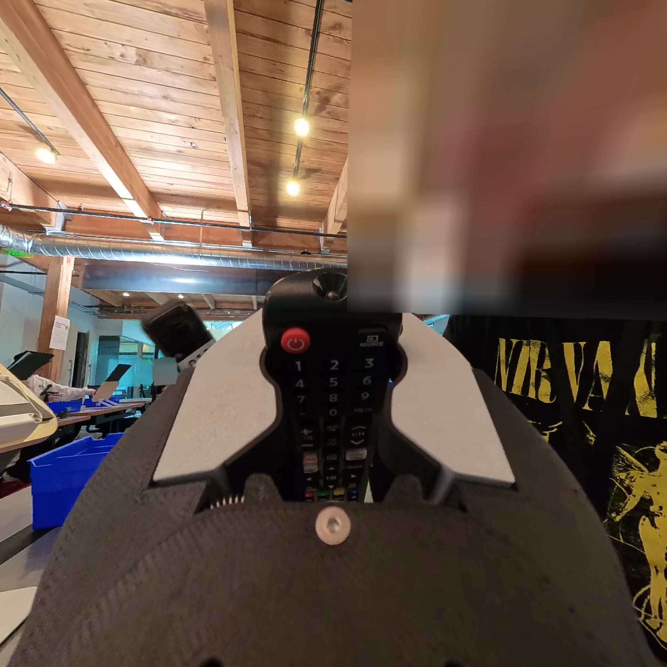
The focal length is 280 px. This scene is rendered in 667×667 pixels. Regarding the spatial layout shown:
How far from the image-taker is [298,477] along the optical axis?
0.431ft

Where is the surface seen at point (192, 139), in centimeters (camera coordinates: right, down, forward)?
(-143.1, -197.4, 284.2)

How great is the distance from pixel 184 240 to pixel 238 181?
66.21 inches

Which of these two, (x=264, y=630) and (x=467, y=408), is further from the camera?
(x=467, y=408)

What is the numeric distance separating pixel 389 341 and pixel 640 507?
29.9 centimetres

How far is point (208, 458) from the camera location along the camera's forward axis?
6.4 centimetres

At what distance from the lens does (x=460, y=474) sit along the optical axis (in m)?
0.06

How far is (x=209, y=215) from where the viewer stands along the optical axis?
412.6 centimetres

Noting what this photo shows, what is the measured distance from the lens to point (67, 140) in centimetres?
284.2

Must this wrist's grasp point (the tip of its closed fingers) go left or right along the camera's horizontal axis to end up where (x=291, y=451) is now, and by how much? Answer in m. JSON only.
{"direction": "left", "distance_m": 0.019}

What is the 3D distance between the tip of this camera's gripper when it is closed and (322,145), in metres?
3.48

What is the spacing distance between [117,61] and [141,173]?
1.30 meters

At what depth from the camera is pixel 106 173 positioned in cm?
278.8

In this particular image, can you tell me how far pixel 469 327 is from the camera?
426 millimetres

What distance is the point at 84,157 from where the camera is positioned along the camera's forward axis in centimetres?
305.2

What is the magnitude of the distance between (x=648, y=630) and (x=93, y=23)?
11.443 feet

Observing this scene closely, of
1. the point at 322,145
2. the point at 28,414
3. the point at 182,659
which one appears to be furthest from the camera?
the point at 322,145

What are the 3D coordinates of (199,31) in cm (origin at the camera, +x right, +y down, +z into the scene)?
(-95.5, -214.6, 199.0)

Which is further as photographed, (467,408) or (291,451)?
(291,451)

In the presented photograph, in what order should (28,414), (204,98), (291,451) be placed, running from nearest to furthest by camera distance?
(291,451)
(28,414)
(204,98)

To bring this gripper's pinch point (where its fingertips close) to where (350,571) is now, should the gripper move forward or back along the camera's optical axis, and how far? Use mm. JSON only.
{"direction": "back", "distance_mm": 99}

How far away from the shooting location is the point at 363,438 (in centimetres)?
12.3

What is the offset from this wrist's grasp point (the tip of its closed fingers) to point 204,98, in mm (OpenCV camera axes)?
(-1129, -2044, 2303)

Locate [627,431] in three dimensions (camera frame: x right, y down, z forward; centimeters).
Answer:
(25.1, 8.4, 23.9)

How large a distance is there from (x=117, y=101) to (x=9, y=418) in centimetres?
343.3

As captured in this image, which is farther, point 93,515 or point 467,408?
point 467,408
